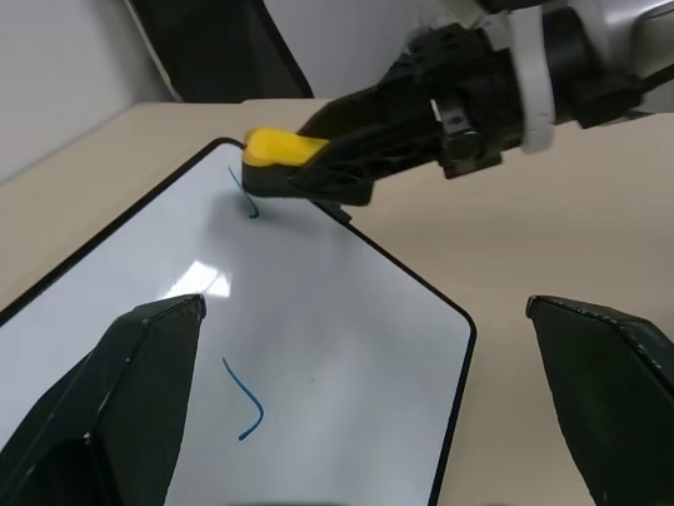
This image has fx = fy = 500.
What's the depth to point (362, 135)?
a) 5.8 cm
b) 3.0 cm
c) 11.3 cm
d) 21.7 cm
d
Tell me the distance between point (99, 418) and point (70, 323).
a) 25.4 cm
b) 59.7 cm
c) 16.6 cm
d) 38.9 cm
c
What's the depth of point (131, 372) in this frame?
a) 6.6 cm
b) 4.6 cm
a
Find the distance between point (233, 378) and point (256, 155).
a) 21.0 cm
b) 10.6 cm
b
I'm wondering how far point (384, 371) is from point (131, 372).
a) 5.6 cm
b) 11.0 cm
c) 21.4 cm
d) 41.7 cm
c
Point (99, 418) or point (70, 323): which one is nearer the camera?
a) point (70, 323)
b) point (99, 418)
b
